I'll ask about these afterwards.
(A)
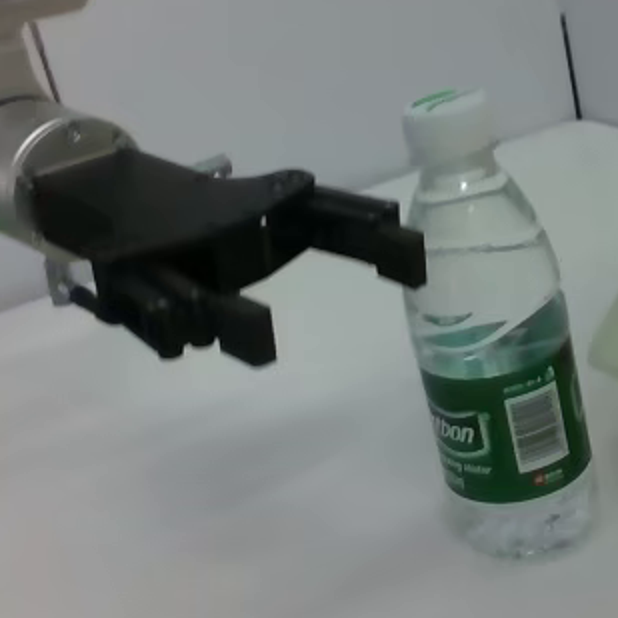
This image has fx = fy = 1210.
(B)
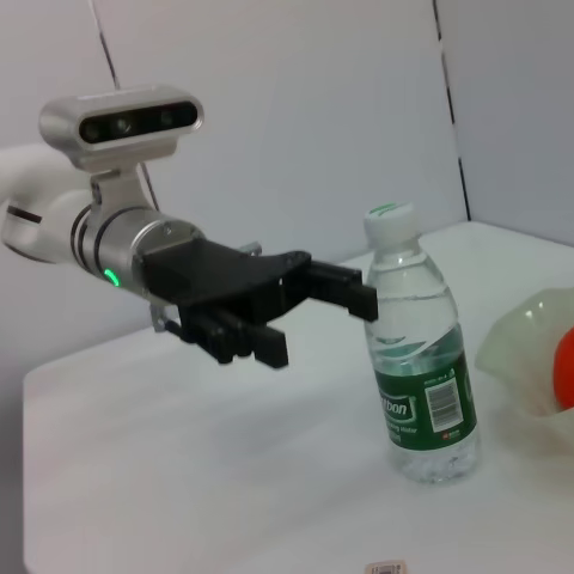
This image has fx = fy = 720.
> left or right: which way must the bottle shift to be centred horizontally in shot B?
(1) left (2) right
1
